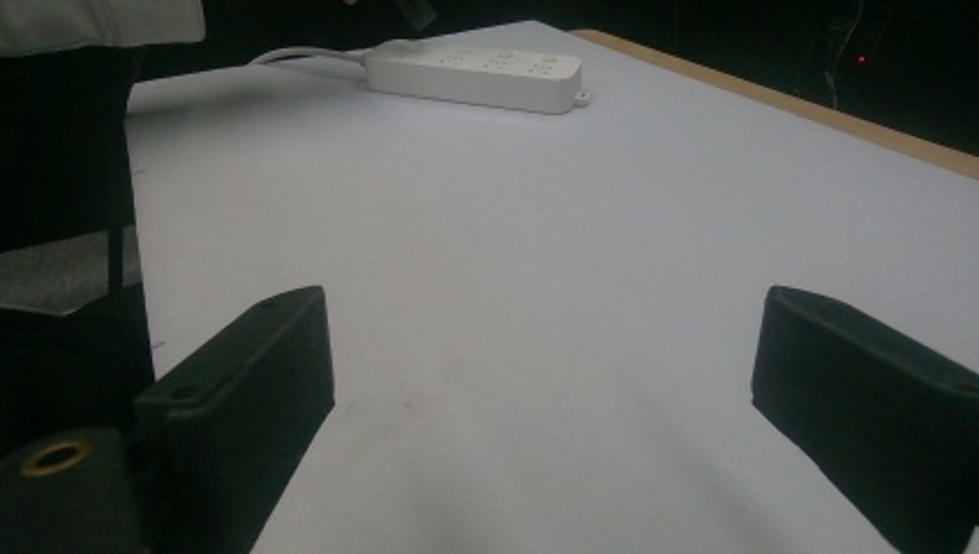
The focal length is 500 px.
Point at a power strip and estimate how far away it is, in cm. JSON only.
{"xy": [527, 81], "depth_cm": 41.9}
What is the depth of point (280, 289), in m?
0.250
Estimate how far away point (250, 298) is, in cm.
24.5
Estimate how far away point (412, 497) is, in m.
0.168
